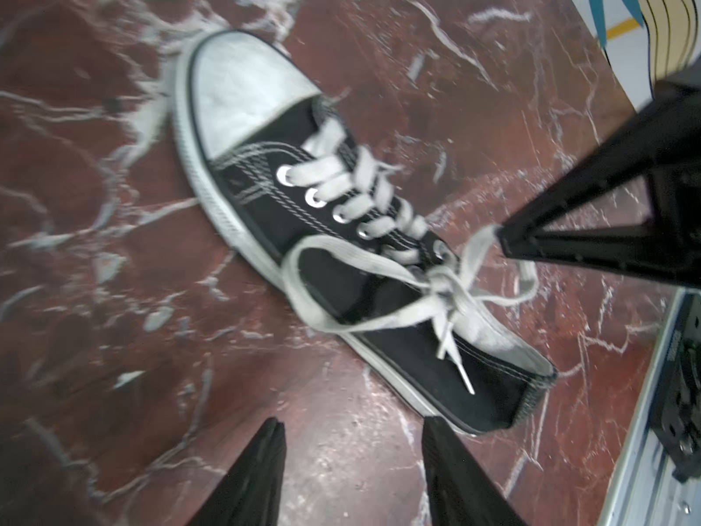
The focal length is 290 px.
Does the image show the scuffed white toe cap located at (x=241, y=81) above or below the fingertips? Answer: Above
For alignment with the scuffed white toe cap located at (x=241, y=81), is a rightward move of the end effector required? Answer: No
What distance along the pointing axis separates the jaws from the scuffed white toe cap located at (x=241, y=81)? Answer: About 102 mm
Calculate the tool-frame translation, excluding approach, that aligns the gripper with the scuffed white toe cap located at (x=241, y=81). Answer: 54 mm left, then 97 mm up
